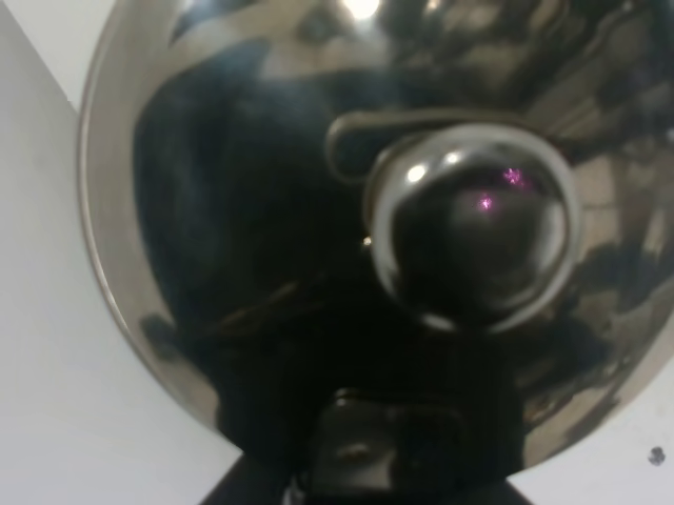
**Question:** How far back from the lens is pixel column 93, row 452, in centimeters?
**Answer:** 35.5 cm.

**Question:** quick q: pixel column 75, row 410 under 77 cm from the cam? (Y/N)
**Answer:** Y.

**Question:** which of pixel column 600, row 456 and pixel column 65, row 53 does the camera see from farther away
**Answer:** Pixel column 65, row 53.

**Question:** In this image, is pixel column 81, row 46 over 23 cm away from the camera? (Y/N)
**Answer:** Y.

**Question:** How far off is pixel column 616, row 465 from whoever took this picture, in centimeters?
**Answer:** 27.4 cm.

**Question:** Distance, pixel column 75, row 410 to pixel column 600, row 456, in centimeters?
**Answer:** 27.1 cm.

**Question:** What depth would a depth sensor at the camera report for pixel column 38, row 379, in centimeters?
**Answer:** 35.5 cm.

